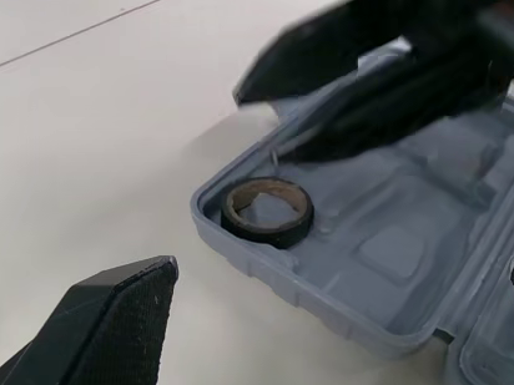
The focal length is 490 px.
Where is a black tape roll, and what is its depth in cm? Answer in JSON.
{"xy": [282, 236], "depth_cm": 22.1}
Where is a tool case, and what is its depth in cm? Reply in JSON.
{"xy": [424, 219], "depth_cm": 24.5}
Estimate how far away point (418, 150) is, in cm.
27.7
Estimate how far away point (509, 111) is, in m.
0.30
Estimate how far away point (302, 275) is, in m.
0.22
